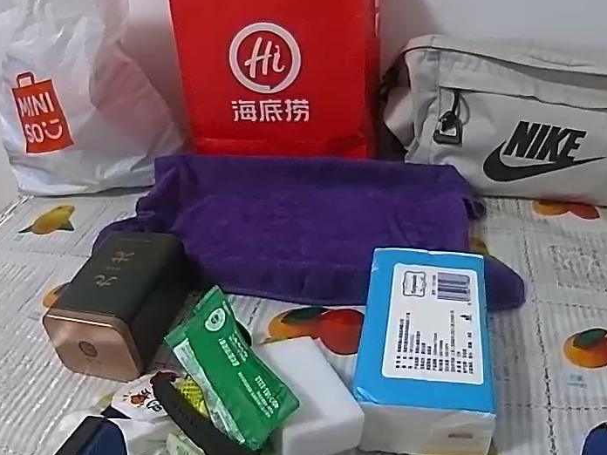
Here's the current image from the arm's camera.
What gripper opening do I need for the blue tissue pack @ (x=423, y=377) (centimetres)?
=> 8.5 centimetres
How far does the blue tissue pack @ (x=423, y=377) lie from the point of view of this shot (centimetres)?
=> 32.6 centimetres
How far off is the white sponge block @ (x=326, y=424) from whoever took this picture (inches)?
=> 11.5 inches
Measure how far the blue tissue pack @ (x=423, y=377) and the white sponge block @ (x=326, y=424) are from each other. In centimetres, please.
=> 7.0 centimetres
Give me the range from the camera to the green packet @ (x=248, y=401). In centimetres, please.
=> 30.2 centimetres
